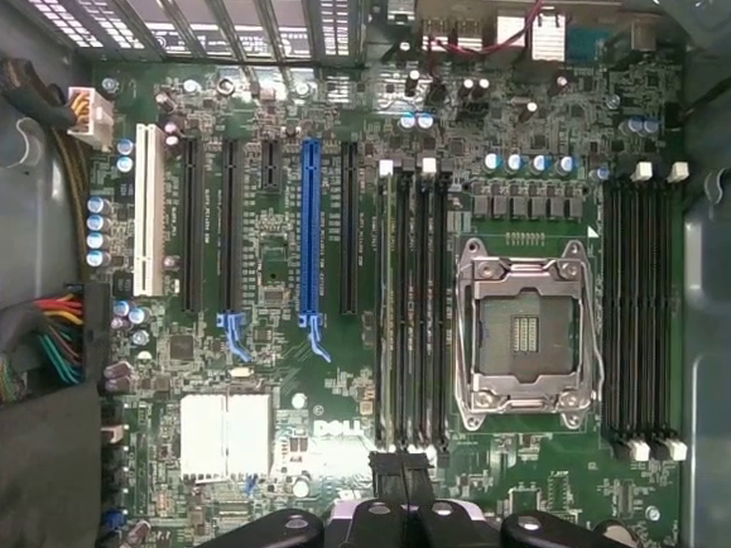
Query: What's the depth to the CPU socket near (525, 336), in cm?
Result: 26.6 cm.
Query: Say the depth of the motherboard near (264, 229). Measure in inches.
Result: 10.5 in.
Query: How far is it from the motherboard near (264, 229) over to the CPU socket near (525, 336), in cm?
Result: 15.2 cm.
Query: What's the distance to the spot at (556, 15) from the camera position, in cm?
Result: 24.4 cm.
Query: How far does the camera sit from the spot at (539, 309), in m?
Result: 0.267 m.
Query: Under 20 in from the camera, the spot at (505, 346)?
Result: Yes.
